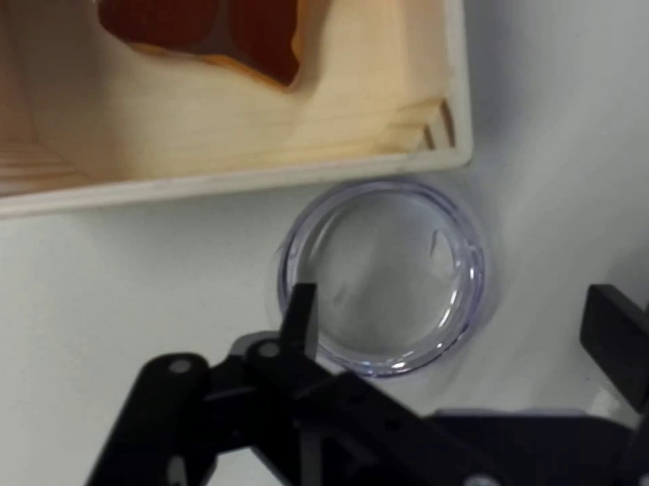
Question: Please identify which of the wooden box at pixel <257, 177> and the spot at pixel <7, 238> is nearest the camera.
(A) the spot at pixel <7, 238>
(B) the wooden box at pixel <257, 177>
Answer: (B)

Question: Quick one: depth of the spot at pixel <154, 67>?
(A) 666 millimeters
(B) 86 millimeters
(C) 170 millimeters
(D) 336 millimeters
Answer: (C)

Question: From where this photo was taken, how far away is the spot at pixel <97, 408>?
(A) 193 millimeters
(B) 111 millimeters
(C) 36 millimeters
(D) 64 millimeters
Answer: (A)

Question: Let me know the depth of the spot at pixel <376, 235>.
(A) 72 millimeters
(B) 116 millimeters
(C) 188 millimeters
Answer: (C)

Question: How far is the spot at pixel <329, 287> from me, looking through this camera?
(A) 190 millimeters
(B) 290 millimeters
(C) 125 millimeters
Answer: (A)

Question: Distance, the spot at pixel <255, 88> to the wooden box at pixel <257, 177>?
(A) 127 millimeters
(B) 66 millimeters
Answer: (B)

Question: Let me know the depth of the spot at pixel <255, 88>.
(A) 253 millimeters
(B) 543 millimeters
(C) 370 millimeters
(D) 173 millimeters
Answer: (D)

